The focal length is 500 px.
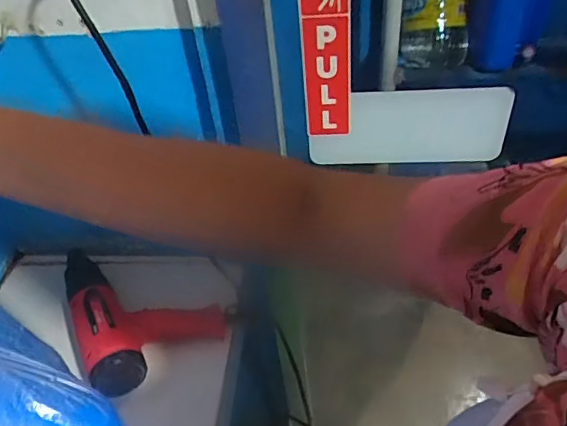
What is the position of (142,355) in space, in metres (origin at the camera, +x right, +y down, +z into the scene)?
(-0.184, 0.186, 0.649)

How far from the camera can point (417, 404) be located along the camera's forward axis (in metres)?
1.365

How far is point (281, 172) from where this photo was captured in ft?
1.199

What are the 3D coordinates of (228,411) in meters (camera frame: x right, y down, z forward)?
(-0.073, 0.267, 0.670)

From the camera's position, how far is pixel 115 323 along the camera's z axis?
0.674 metres

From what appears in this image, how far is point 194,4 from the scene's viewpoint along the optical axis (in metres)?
0.520

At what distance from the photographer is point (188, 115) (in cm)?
62.8

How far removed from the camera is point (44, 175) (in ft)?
0.964

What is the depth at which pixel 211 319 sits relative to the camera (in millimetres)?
725

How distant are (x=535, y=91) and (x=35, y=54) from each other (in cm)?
146.1

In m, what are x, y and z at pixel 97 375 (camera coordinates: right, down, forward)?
(-0.231, 0.201, 0.619)

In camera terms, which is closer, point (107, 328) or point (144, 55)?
point (144, 55)

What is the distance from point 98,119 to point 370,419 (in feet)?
3.648

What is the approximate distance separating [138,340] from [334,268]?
1.311ft

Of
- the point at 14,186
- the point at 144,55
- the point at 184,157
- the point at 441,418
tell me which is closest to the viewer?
the point at 14,186

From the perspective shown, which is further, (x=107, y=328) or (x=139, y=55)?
(x=107, y=328)

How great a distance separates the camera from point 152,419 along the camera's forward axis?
2.060 ft

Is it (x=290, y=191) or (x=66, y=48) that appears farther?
(x=66, y=48)

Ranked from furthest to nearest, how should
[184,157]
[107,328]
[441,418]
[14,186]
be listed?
[441,418] > [107,328] > [184,157] > [14,186]

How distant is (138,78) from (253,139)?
15.7cm

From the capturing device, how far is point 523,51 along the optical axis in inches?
57.11

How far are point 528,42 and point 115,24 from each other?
1.259 meters

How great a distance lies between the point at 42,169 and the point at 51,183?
0.010 meters
